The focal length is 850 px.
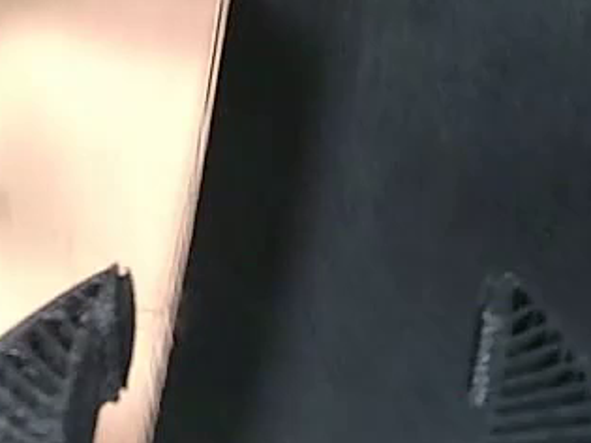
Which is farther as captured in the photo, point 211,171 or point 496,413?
point 211,171

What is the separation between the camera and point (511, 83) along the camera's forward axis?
0.232 m

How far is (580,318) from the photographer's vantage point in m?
0.235

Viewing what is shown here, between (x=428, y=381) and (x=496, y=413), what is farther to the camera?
(x=428, y=381)

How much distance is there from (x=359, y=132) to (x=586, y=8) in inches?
2.65

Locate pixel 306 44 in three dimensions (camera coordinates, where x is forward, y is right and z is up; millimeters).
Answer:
(230, 3, 48)

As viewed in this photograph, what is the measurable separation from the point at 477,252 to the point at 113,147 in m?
0.101

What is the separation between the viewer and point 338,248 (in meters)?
0.232

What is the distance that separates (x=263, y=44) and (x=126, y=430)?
111mm

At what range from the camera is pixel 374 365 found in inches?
9.19

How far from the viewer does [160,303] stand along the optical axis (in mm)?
229

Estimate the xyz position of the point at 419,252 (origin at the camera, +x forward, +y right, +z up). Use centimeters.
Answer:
(23.2, 3.3, -0.8)

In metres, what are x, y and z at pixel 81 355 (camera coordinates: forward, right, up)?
(0.108, -0.028, -0.017)

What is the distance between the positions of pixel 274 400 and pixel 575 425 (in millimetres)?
138

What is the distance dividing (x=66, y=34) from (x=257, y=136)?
0.059 m

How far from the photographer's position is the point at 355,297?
232 mm

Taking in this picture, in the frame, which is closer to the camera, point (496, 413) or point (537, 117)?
point (496, 413)

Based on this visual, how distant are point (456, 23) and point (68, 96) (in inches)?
4.18

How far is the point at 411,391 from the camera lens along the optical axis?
234mm

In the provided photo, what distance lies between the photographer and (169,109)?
0.227m

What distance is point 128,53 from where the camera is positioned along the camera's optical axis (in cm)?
22.5
